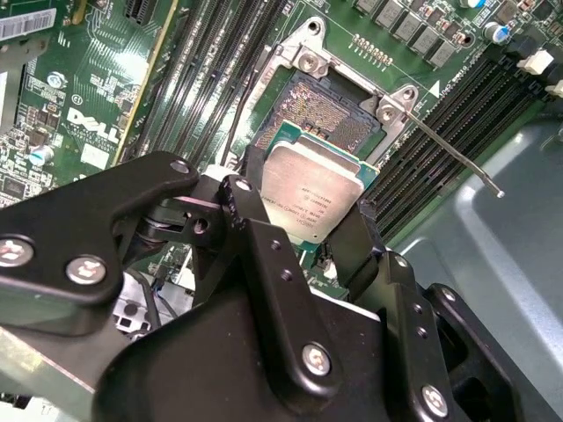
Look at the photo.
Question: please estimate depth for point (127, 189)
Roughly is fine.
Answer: 85 millimetres

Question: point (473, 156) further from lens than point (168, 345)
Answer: yes

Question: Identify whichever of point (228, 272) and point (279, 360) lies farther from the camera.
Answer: point (228, 272)

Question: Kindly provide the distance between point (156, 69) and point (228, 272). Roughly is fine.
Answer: 94 millimetres

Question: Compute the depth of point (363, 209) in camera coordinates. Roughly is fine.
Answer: 147 millimetres

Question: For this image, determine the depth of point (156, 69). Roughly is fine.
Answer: 139 millimetres

